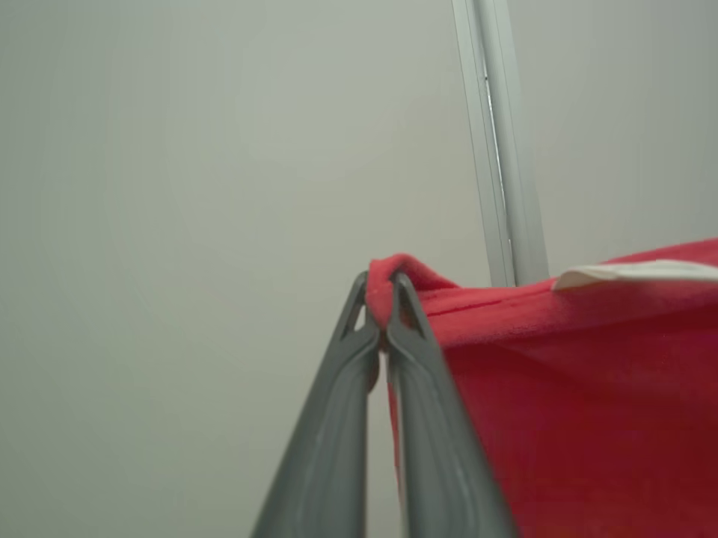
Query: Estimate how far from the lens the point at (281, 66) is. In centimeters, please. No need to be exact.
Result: 45
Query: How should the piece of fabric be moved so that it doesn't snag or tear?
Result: Lift it gently, without yanking.
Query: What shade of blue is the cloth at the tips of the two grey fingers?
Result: The cloth isn't blue; it is red.
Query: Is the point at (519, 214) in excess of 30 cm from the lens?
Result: Yes
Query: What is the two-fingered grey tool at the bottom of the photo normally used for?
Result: It is used for grasping and holding objects.
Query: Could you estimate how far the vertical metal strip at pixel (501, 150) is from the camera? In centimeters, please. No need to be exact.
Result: 44
